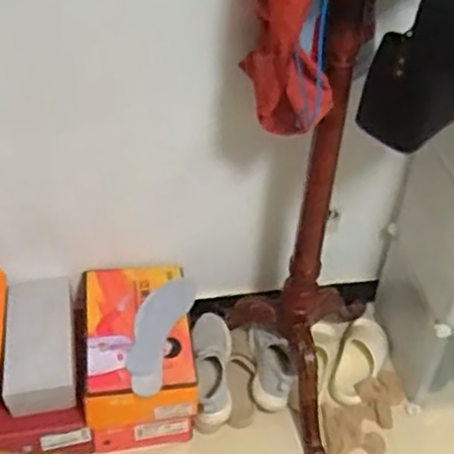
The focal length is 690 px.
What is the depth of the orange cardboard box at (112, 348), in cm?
152.7
